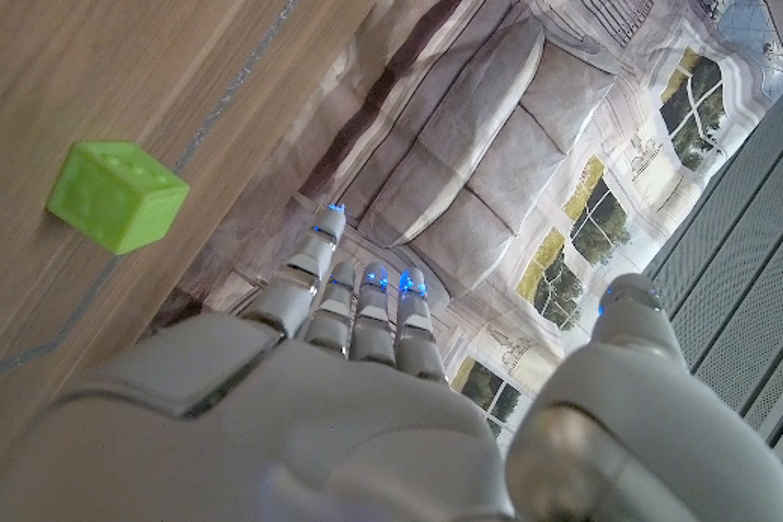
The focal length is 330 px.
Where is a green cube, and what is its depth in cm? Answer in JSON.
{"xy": [119, 195], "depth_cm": 24.0}
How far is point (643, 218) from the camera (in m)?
0.82
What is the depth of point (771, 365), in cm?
111.6
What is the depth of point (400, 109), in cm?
61.8
